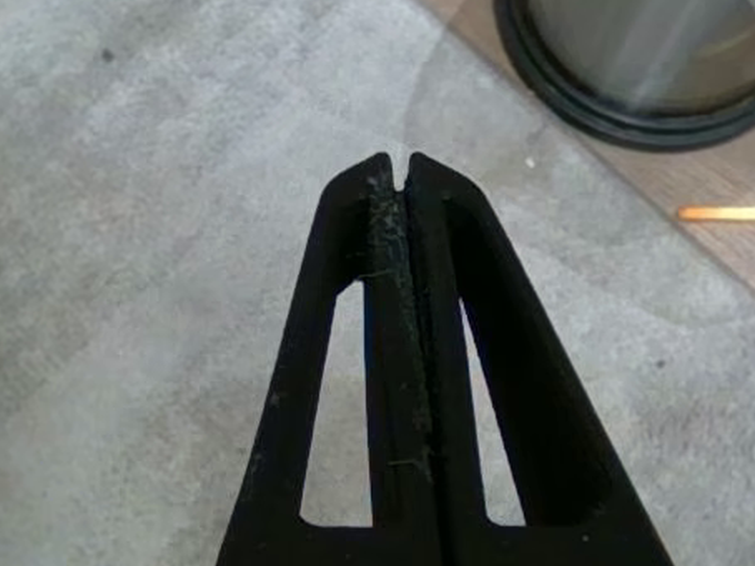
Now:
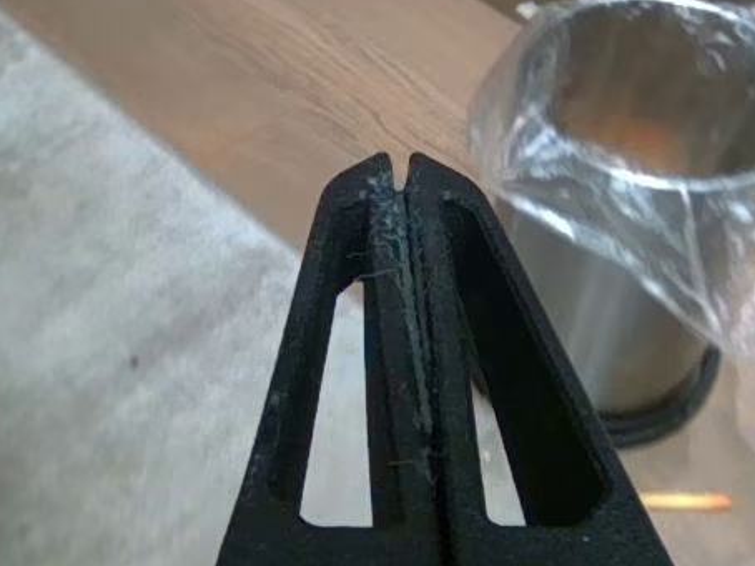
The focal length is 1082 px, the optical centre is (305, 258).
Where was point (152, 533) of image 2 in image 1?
[143, 266]
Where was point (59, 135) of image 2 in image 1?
out of view
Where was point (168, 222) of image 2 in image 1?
out of view
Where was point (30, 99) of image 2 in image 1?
out of view
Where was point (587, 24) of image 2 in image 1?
out of view
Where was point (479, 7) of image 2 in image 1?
out of view
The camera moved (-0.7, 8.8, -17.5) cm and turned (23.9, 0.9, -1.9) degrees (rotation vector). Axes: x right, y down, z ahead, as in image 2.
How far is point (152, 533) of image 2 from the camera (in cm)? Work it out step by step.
Same point in image 1: (143, 266)
Lens distortion: small
Without the rotation = (143, 266) rotated by (-23.9, -0.9, 1.9) degrees = (101, 741)
Disparity in y = 741 − 533 = 208 px
Pixels from centre = 741 − 258 = 483 px
Depth = (focal length × move down − pixels from centre × move ahead) ÷ disparity = (1082 × 8.8 − 483 × (-17.5)) ÷ 208 = (9521.6 − (-8452.5)) ÷ 208 = 17974.1 ÷ 208 = 86.4 cm
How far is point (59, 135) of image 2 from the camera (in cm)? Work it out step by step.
Same point in image 1: out of view, so can't triangulate
Depth by eye ≈ 117.4 cm
